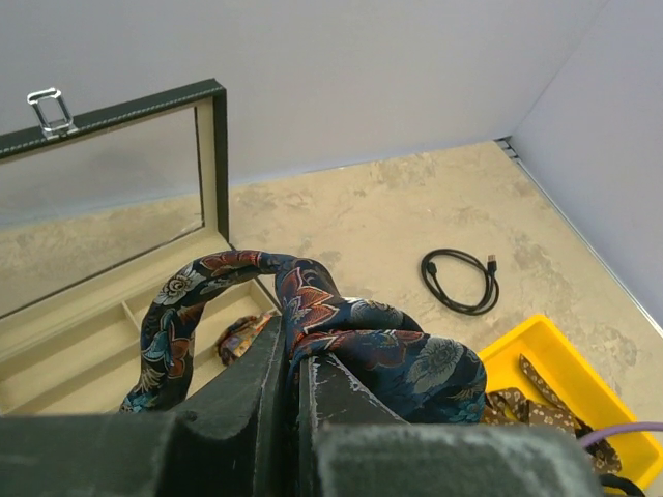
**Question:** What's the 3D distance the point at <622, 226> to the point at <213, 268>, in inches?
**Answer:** 37.7 in

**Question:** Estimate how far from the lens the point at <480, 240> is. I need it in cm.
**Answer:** 84.4 cm

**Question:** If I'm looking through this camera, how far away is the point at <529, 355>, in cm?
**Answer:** 72.0 cm

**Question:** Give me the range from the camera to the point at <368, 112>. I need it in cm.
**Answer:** 79.8 cm

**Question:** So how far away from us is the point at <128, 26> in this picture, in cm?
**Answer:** 50.9 cm

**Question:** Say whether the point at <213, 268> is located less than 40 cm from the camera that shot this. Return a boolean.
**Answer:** true

